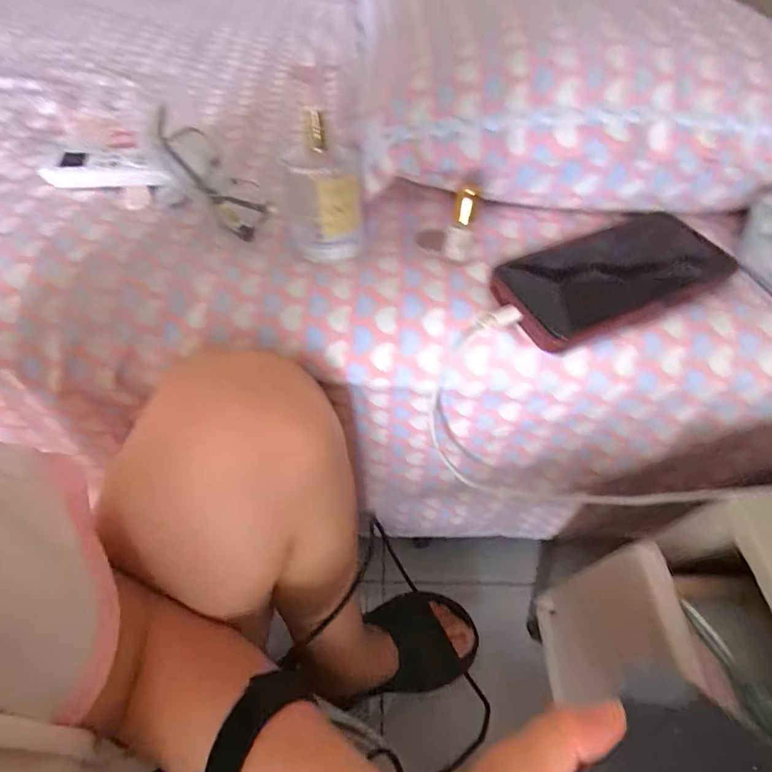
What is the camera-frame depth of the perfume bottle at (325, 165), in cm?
28.3
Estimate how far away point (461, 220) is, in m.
0.283
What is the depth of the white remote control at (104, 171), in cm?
34.7
